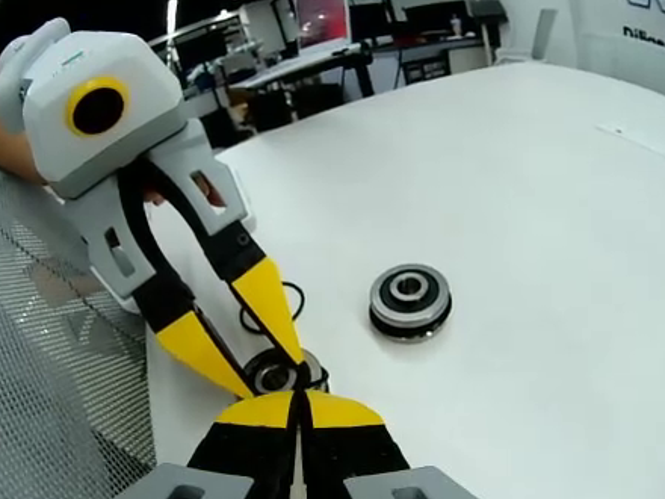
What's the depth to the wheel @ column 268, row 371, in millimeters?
That's 135mm.
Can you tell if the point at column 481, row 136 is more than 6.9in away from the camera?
yes
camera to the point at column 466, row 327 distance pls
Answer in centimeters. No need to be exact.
About 15cm.
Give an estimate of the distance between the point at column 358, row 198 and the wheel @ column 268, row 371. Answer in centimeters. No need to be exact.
That's roughly 18cm.
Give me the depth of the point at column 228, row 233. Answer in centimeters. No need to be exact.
About 13cm from the camera.
